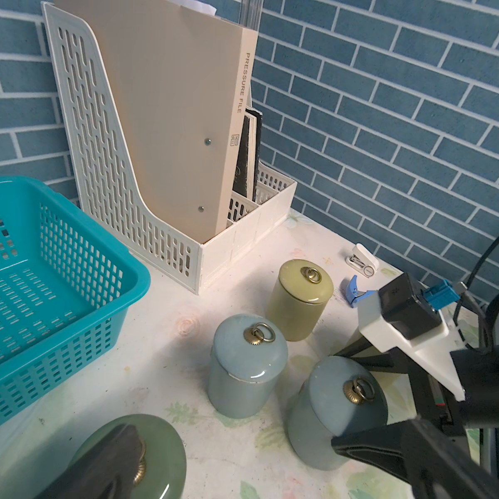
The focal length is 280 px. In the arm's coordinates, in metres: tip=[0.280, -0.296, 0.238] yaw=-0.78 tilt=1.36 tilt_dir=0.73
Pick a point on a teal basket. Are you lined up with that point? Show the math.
Teal basket: at (11, 285)
Going straight down, the gripper lands: below the picture
Offset right in the picture ≈ -0.294 m
Offset up in the picture ≈ 0.231 m
Picture right, in the arm's axes = (cos(yaw), sin(yaw)) = (cos(-0.78), sin(-0.78)) = (0.711, -0.703)
Picture up, in the arm's axes = (-sin(yaw), cos(yaw)) = (0.703, 0.711)
Move = offset right * picture right + offset up * picture up = -0.294 * (0.711, -0.703) + 0.231 * (0.703, 0.711) = (-0.047, 0.371) m
Target = tip + move = (0.280, -0.296) + (-0.047, 0.371) = (0.233, 0.075) m
Distance to move = sqrt((-0.047)^2 + 0.371^2) = 0.374 m
Lined up (within 0.02 m)? 0.374 >= 0.02, so no
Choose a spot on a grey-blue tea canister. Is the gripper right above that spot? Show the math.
Grey-blue tea canister: at (250, 345)
Going straight down, the gripper lands: below the picture
Offset right in the picture ≈ 0.013 m
Offset up in the picture ≈ 0.129 m
Picture right, in the arm's axes = (cos(yaw), sin(yaw)) = (cos(-0.78), sin(-0.78)) = (0.711, -0.703)
Picture up, in the arm's axes = (-sin(yaw), cos(yaw)) = (0.703, 0.711)
Move = offset right * picture right + offset up * picture up = 0.013 * (0.711, -0.703) + 0.129 * (0.703, 0.711) = (0.100, 0.083) m
Target = tip + move = (0.280, -0.296) + (0.100, 0.083) = (0.380, -0.213) m
Distance to move = sqrt(0.100^2 + 0.083^2) = 0.130 m
Lined up (within 0.02 m)? 0.130 >= 0.02, so no
